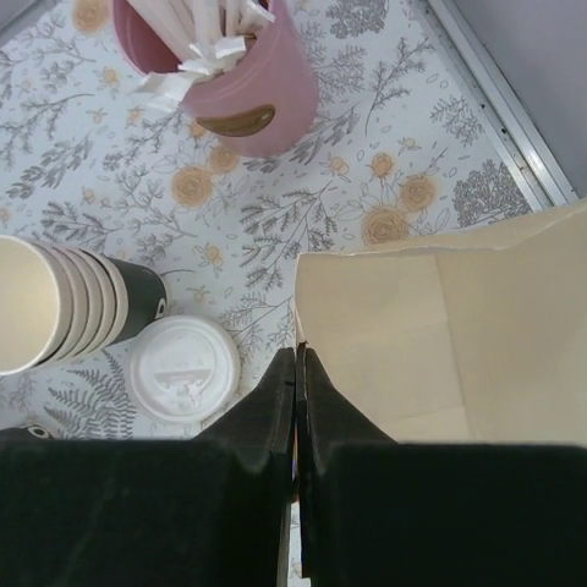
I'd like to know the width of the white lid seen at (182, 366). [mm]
96 mm
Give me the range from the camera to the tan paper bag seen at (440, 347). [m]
Close to 0.373 m.
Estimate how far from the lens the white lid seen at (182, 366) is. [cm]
Around 42.1 cm.
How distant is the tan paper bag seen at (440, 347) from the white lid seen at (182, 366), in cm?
It comes to 21.9 cm.
